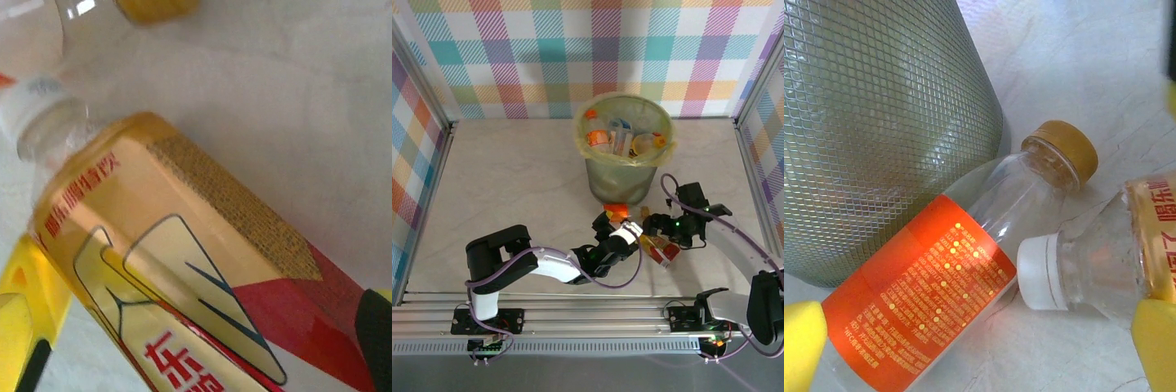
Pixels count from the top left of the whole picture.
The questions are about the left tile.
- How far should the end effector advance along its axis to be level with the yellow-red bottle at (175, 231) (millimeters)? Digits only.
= 13
